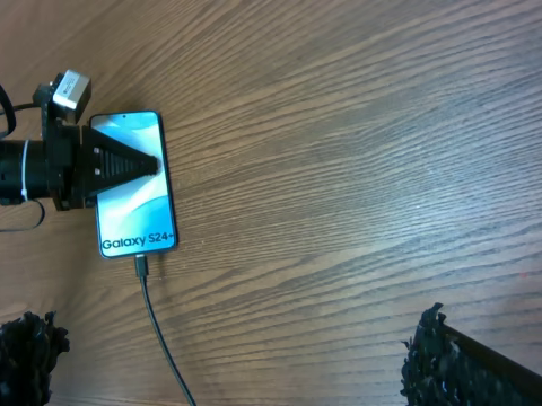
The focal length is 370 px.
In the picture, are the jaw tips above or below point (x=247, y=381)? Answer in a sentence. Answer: In the picture, the jaw tips are above point (x=247, y=381).
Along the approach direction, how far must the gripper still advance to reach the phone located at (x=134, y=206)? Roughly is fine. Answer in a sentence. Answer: Ignoring sideways offset, the phone located at (x=134, y=206) is ahead of the fingertips along the gripper's pointing direction by 27 cm.
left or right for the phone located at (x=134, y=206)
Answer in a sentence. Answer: Relative to the end effector, the phone located at (x=134, y=206) falls on the left.
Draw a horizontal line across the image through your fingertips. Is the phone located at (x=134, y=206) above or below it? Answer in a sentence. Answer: The phone located at (x=134, y=206) appears above the fingertips in the image.
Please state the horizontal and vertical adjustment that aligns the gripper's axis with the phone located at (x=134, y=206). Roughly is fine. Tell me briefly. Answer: Shift 11 cm to the left and 9 cm down.
